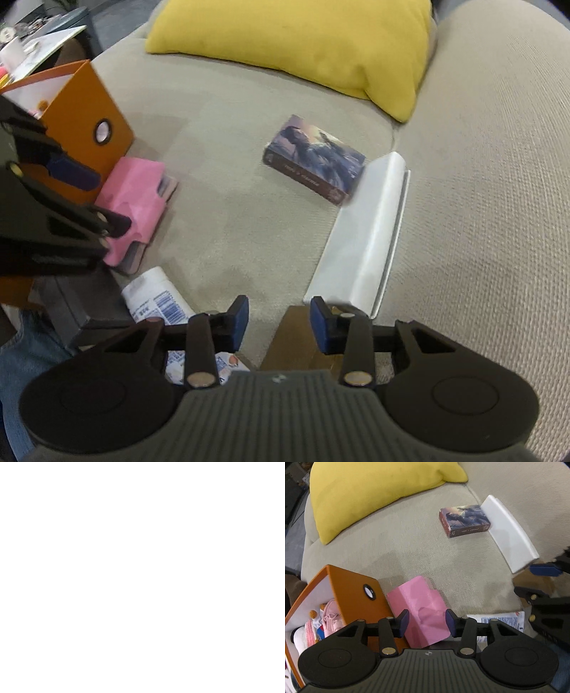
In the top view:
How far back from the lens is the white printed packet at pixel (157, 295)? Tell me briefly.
Estimated at 19.3 centimeters.
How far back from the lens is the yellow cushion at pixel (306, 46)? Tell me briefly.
Estimated at 27.7 centimeters.
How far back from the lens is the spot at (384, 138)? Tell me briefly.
Estimated at 30.4 centimeters.
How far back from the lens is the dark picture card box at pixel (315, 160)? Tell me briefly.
Estimated at 25.1 centimeters.
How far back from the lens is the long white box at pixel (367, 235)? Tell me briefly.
Estimated at 20.6 centimeters.
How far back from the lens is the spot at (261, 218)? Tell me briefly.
Estimated at 25.1 centimeters.
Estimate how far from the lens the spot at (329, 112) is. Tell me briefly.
Maybe 30.6 centimeters.
